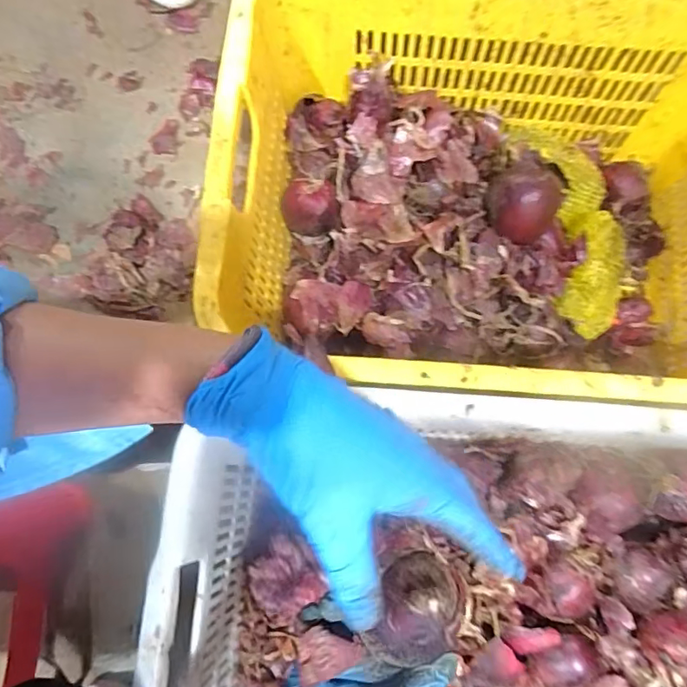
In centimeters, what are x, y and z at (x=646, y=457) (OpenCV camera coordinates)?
(30.0, 11.3, 49.0)

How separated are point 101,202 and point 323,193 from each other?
404mm

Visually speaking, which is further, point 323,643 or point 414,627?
point 323,643

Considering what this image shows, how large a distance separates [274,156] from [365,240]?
14.2 centimetres

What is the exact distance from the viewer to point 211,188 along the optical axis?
483 millimetres

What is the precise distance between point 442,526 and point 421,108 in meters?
0.524

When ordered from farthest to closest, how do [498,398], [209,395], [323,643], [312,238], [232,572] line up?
[312,238], [232,572], [498,398], [323,643], [209,395]

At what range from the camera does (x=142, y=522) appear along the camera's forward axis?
712mm

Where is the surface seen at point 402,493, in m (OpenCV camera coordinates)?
(0.027, 0.071, 0.233)

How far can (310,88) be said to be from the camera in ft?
2.261

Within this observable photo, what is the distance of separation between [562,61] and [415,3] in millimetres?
187

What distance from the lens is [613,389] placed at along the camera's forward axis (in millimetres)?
428

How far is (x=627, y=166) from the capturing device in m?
0.749

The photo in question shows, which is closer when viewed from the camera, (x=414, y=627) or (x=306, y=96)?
(x=414, y=627)

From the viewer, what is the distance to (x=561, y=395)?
433mm

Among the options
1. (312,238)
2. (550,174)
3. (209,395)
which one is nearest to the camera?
(209,395)

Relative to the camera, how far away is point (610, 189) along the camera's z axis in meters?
0.704

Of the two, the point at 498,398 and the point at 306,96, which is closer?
the point at 498,398

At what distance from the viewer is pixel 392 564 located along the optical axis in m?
0.290

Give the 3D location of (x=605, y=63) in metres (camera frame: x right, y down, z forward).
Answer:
(0.309, -0.326, 0.619)

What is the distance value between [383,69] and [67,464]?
0.566 metres

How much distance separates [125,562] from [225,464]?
32.5cm

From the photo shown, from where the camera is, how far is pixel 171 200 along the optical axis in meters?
0.827
